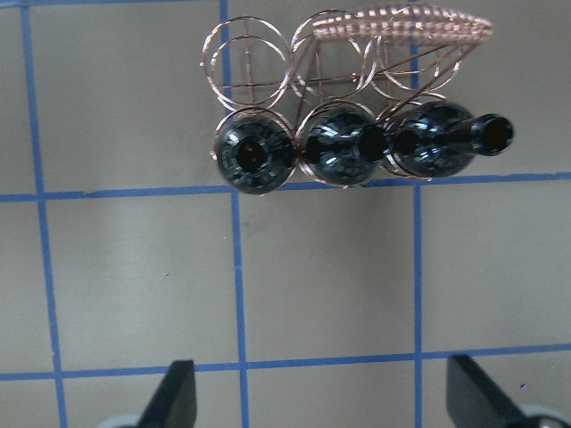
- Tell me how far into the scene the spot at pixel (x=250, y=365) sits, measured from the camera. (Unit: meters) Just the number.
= 0.558
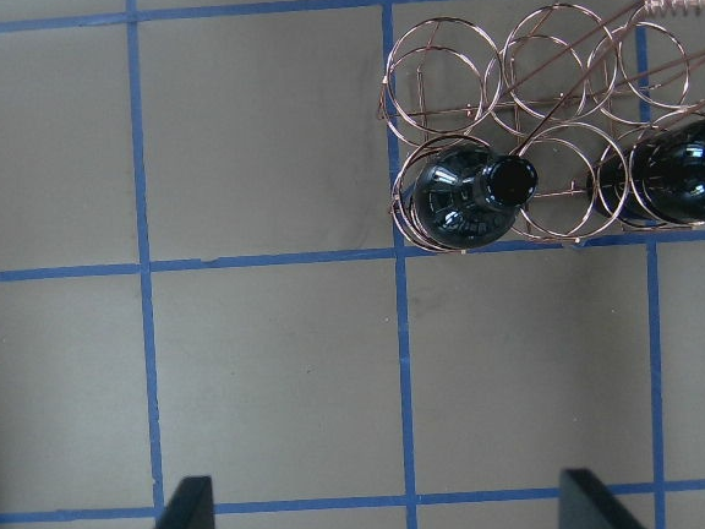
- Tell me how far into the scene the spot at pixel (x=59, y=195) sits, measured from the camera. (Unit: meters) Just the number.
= 0.542
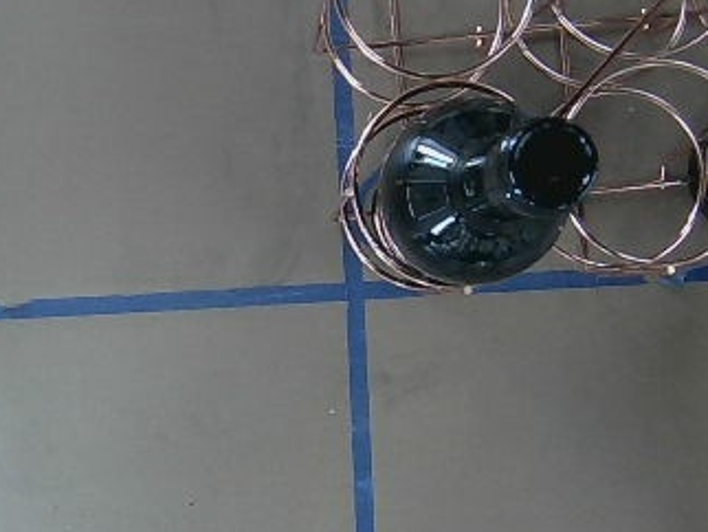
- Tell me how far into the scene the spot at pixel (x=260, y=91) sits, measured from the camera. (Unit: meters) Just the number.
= 0.546
